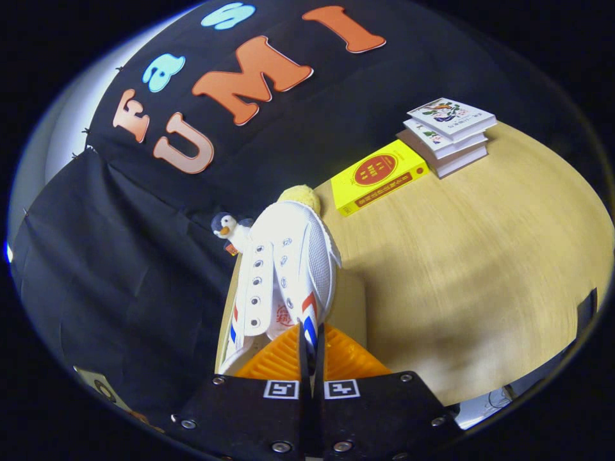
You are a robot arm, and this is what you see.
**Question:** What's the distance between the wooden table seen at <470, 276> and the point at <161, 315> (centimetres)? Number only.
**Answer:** 114.6

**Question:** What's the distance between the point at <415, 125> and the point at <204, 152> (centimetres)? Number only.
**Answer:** 83.4

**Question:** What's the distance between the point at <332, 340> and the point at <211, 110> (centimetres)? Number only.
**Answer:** 89.3

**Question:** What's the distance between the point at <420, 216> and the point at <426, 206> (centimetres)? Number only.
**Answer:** 3.2

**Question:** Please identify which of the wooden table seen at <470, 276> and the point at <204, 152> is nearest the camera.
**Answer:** wooden table seen at <470, 276>

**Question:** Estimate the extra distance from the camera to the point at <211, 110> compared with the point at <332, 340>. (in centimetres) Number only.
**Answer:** 51.5

